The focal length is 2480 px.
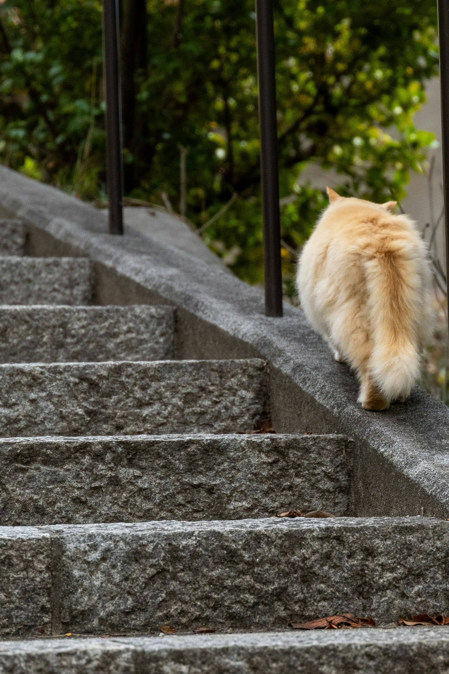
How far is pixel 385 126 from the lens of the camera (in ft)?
44.3

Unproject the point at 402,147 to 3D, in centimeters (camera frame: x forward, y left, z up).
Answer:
(1325, -95, 101)

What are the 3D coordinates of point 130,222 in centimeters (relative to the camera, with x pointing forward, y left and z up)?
(890, 34, 41)

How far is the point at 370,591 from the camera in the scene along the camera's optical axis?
452 centimetres

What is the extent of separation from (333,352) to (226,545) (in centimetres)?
165

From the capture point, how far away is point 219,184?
13169mm

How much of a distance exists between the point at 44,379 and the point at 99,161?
20.6 ft

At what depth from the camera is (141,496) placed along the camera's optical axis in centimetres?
502

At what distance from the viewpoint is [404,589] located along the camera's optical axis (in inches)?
178

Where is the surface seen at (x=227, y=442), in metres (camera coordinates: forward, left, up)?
(5.15, -0.01, -0.22)

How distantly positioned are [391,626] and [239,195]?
8.84 metres

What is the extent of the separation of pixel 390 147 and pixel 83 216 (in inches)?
200

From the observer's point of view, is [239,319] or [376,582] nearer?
[376,582]

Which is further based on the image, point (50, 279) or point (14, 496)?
point (50, 279)

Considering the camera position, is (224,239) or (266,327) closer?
(266,327)

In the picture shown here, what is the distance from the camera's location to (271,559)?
14.6ft

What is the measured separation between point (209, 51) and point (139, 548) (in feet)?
28.0

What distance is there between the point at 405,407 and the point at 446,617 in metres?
1.05

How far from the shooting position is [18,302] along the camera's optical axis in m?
7.33

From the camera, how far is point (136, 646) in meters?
3.65

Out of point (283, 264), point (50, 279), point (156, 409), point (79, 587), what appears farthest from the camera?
point (283, 264)

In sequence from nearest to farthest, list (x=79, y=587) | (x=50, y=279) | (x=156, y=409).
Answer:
(x=79, y=587)
(x=156, y=409)
(x=50, y=279)

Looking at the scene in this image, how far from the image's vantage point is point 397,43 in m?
12.8
